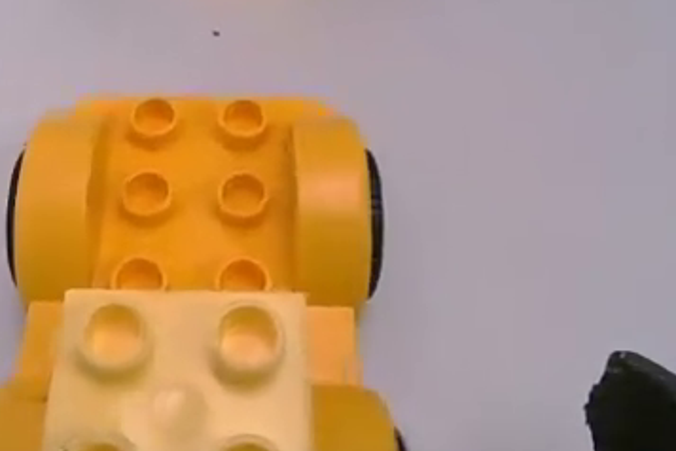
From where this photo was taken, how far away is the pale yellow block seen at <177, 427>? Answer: 8.6 cm
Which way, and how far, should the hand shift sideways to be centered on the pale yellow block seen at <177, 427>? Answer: left by 0.6 cm
